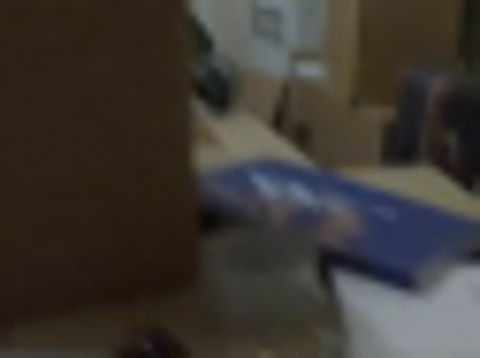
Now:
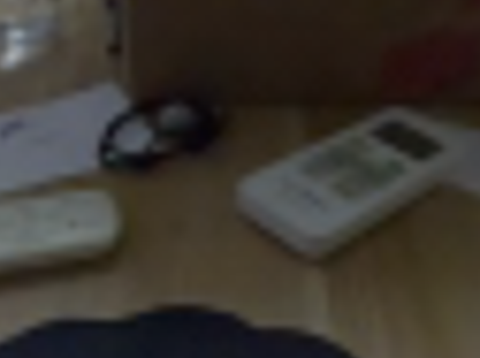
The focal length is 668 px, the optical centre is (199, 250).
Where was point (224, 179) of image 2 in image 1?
out of view
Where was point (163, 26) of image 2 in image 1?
out of view
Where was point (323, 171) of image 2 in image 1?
out of view
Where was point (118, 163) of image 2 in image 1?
out of view
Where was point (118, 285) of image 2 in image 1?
out of view
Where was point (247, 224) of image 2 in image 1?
out of view
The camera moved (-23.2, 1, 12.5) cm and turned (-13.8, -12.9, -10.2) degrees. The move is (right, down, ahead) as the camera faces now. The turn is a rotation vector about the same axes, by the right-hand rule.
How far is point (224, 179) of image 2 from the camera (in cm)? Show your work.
Same point in image 1: out of view, so can't triangulate
Depth ~ 35.5 cm
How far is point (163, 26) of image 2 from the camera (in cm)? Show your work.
Same point in image 1: out of view, so can't triangulate
Depth ~ 37.4 cm
